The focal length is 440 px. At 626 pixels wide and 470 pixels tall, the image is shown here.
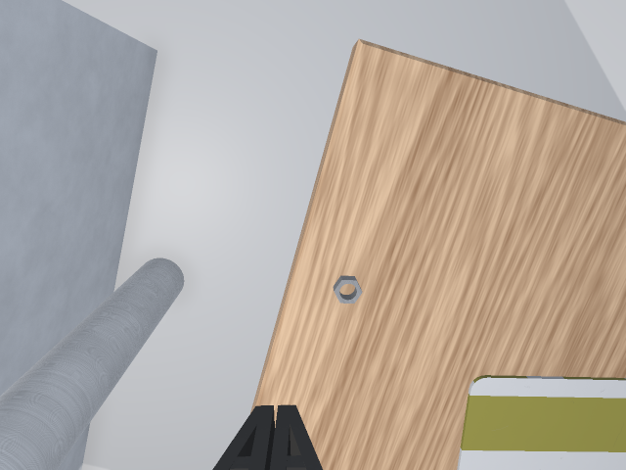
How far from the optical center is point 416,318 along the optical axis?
0.777ft

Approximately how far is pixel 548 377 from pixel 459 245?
0.10m

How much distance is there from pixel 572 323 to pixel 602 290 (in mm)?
24

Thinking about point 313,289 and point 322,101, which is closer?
point 313,289

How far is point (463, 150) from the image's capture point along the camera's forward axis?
0.21 metres

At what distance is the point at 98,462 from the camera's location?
3.191 feet

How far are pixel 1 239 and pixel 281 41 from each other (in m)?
0.54

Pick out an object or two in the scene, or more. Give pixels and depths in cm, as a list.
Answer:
- nut (350, 297): 22.8 cm

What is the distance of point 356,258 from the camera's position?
227 mm

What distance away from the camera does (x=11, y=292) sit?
50.4 cm

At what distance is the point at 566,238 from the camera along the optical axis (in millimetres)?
229

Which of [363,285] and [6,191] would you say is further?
[6,191]

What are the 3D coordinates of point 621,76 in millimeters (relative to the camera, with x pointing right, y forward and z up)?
(571, 807, 293)

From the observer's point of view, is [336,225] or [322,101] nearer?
[336,225]

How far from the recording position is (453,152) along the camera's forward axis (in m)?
0.21

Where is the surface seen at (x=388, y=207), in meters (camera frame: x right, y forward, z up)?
(0.038, 0.221, 0.014)

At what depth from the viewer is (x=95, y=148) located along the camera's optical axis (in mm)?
624

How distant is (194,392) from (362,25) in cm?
80.3
